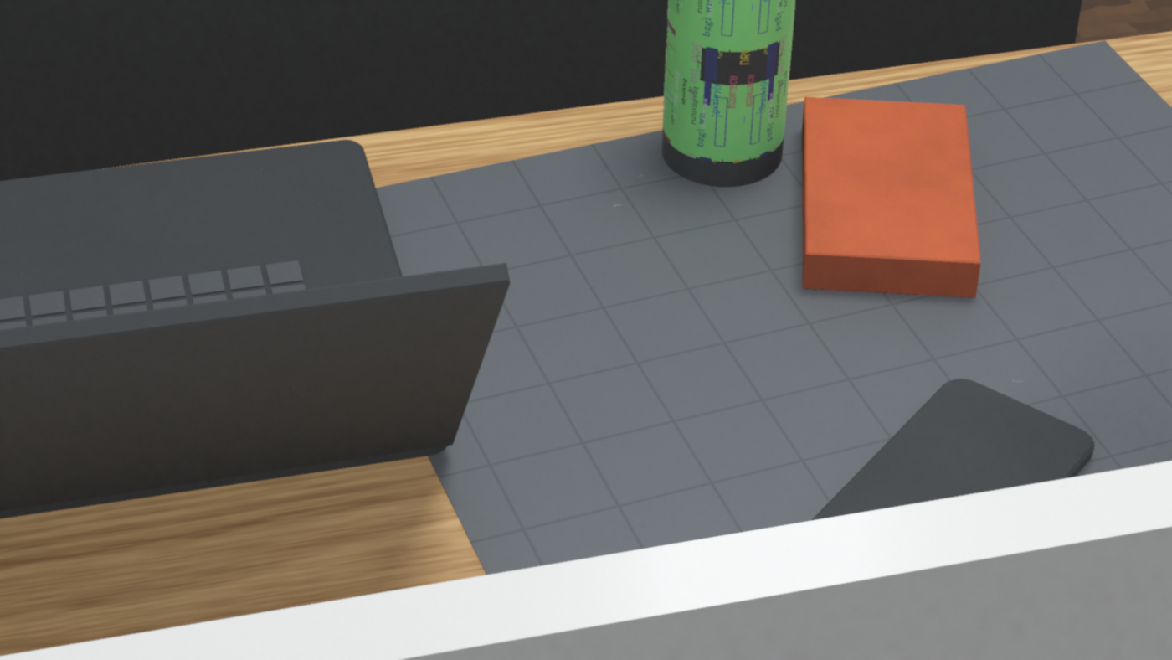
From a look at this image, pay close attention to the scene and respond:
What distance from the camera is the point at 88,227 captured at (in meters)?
1.25

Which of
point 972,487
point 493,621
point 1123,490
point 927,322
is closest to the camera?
point 493,621

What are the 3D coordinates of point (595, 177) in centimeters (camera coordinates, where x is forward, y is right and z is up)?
(131.3, 0.5, 8.0)

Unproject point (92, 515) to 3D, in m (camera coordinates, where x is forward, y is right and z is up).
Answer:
(1.107, -0.218, -0.082)

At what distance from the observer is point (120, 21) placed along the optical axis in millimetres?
1603

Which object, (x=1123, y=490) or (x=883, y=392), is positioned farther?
(x=883, y=392)

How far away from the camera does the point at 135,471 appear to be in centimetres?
107.8

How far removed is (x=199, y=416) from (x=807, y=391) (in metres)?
0.31

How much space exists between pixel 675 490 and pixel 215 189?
1.017 ft

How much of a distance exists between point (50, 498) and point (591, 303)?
286 millimetres

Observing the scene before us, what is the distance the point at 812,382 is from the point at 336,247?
9.67 inches

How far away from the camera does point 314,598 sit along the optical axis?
3.508 ft

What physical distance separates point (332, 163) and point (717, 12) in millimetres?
216

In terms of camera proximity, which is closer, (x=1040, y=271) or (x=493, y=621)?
(x=493, y=621)

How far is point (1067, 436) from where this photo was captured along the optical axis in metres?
1.15

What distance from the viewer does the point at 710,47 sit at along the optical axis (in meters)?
1.26

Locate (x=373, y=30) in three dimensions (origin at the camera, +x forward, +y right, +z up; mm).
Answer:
(1655, -140, 197)

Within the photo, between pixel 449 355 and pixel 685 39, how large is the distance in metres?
0.32

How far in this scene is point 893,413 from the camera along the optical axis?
1.17 meters

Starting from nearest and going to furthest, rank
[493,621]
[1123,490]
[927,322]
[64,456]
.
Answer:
[493,621]
[1123,490]
[64,456]
[927,322]

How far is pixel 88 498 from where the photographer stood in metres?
1.10

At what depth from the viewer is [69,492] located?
108.9 centimetres
